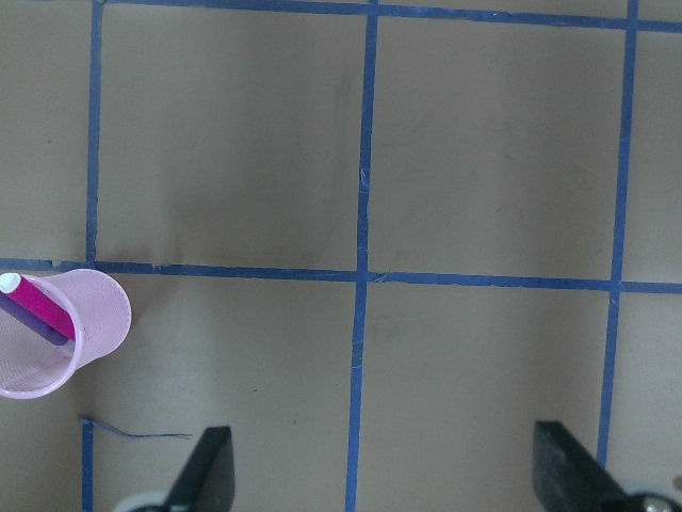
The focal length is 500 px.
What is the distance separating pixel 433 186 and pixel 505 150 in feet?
0.241

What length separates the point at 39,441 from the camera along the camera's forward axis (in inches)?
18.06

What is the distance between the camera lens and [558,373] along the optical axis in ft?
1.536

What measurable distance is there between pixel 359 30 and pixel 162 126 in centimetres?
19.6

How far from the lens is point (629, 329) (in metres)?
0.467

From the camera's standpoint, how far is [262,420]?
1.519 feet

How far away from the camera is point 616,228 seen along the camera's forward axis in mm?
461

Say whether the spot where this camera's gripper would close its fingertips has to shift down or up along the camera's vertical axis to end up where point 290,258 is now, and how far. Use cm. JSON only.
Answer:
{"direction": "up", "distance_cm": 5.5}

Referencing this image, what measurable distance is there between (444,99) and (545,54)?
0.100 m

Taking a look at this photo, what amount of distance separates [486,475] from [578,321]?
170mm

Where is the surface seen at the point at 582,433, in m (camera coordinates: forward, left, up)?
(0.472, -0.228, -0.170)

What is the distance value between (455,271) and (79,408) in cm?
37.0

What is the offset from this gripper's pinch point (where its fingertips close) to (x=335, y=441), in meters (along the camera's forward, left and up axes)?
(0.306, 0.019, -0.116)

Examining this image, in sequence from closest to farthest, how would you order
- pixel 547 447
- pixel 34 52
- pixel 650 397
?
pixel 547 447, pixel 34 52, pixel 650 397

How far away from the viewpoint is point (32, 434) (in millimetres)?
458

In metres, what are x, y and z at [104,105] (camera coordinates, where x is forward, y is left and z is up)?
(0.441, 0.212, 0.135)

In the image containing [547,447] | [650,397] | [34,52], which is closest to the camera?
[547,447]

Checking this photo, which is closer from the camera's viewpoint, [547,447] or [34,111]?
[547,447]

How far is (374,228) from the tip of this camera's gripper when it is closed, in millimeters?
306

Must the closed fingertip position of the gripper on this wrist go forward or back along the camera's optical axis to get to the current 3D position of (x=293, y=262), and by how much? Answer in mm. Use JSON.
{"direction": "forward", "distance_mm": 295}

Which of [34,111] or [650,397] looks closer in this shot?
[34,111]

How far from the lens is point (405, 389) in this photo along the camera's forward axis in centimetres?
46.5

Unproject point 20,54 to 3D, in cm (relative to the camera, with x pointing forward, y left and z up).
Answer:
(43.6, 28.6, 17.8)

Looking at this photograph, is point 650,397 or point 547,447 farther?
point 650,397

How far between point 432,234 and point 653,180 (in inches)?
8.36

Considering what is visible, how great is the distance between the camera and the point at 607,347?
0.468 meters

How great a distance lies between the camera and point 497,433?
470 mm
